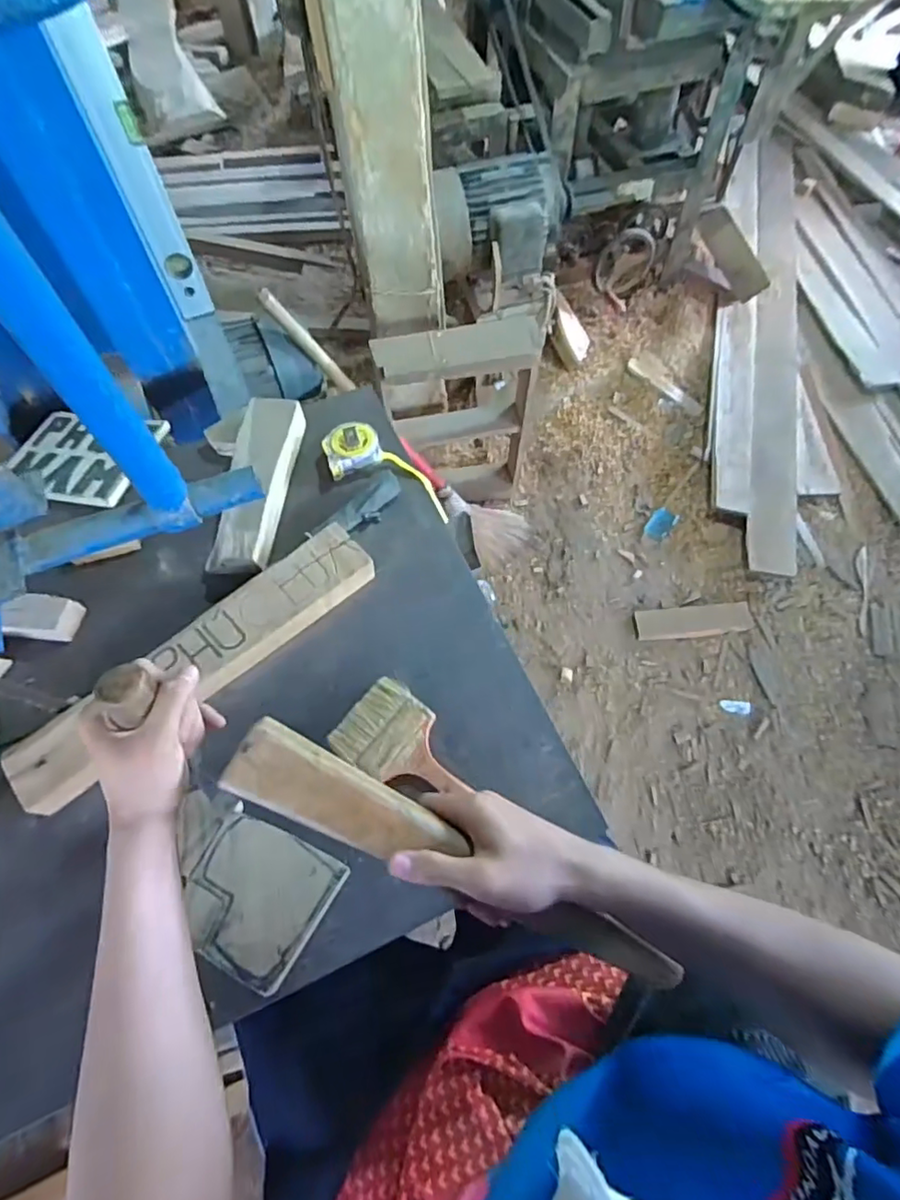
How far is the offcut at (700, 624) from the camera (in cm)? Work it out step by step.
Opposite edges: (634, 627), (752, 617)
Actual span ≈ 30.1 cm
Span in the image = sqrt((752 - 634)^2 + (627 - 617)^2) = 118 px
Focal length ≈ 580 px
Distance = focal length * actual span / span in the image = 580 * 30.1 / 118 = 147.9 cm
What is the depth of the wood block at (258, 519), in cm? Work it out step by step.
Opposite edges: (279, 398), (234, 575)
Actual span ≈ 22.2 cm
Span in the image = sqrt((279 - 234)^2 + (575 - 398)^2) = 183 px
Distance = focal length * actual span / span in the image = 580 * 22.2 / 183 = 70.4 cm
